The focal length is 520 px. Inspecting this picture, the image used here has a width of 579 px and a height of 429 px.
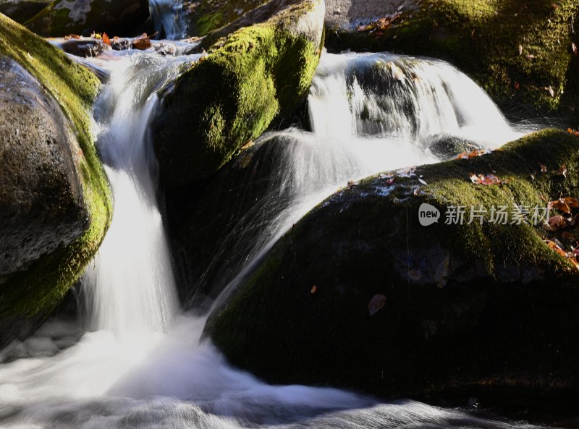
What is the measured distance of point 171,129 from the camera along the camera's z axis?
16.8 ft

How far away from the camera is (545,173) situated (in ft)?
13.0

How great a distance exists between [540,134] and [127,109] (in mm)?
4047

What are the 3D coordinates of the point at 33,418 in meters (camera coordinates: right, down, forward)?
(-1.63, 1.30, 3.30)

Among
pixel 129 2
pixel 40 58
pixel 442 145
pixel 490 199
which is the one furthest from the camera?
pixel 129 2

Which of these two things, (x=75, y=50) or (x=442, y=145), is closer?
(x=442, y=145)

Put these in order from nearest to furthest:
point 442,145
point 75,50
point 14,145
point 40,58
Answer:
point 14,145
point 40,58
point 442,145
point 75,50

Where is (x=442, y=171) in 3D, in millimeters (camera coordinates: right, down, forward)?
(1122, -318, 3789)

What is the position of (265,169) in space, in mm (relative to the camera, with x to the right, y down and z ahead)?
(-258, -477, 5496)

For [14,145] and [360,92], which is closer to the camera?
[14,145]

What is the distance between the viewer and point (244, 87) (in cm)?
530

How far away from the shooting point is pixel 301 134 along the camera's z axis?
621cm

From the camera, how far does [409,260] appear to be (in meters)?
3.32

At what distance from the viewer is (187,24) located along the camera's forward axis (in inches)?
517

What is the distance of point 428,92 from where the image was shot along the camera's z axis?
23.6 ft

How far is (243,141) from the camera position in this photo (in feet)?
18.7

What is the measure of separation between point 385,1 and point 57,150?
8040 millimetres

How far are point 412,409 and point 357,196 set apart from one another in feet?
4.80

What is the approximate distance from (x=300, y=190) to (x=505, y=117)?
160 inches

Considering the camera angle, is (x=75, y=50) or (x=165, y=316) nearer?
(x=165, y=316)

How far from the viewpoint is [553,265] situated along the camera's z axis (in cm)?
329

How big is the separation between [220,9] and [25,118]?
11.0 meters

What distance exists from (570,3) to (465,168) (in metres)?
6.33
